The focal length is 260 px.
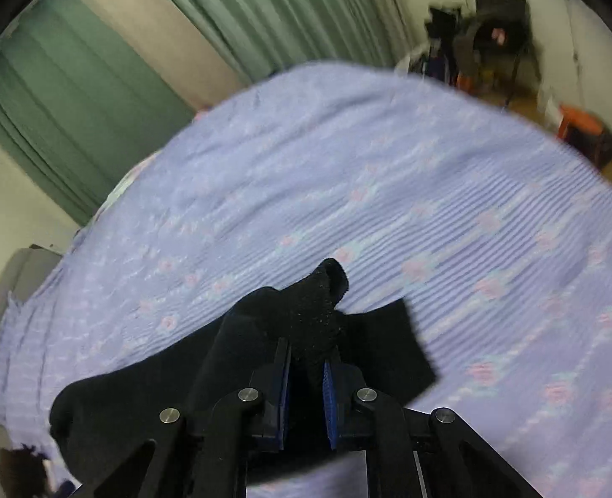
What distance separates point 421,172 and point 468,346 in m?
0.186

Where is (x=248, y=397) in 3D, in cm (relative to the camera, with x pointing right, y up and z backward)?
(-1.7, -4.4, -6.8)

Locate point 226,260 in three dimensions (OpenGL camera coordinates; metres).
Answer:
(-0.089, -0.012, -0.285)

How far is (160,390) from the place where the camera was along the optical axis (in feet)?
0.612

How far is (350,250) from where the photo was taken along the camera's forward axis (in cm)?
22.8

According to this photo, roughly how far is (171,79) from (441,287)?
1.902 m

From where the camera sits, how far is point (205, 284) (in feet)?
0.905

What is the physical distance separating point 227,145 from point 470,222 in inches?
19.89

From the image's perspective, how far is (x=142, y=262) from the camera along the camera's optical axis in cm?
37.7

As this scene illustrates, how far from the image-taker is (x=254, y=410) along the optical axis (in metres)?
0.065

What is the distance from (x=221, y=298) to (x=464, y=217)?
247 mm

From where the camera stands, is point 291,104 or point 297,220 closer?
point 297,220

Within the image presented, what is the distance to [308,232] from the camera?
260 mm

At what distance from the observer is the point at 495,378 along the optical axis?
0.392 feet

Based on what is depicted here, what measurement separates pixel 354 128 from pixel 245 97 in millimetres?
710

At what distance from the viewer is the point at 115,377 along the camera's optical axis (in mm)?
222

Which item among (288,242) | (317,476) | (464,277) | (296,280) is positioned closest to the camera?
(317,476)

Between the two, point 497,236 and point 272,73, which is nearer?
point 497,236

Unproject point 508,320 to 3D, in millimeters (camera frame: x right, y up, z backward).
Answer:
(142, -46, -137)

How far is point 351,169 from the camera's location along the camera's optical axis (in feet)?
0.977

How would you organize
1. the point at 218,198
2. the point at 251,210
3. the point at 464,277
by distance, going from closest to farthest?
the point at 464,277 < the point at 251,210 < the point at 218,198

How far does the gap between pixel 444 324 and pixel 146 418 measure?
271 mm

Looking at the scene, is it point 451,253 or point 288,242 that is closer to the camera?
point 451,253
